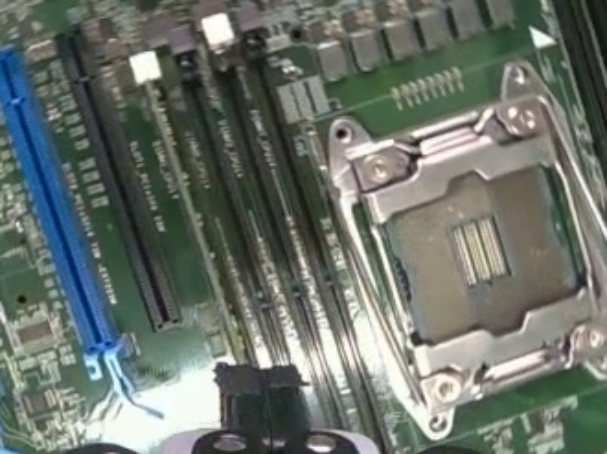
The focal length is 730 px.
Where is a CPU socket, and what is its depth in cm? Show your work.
Pixel: (482, 247)
Endpoints: (439, 123), (530, 379)
Size in the image = sqrt((530 - 439)^2 + (379 - 123)^2) = 272 px
True size: about 8.3 cm
Distance from the camera = focal length * true size / size in the image = 730 * 8.3 / 272 = 22.3 cm
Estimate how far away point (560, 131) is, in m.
0.217
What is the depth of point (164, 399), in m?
0.221
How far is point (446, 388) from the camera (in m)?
0.220
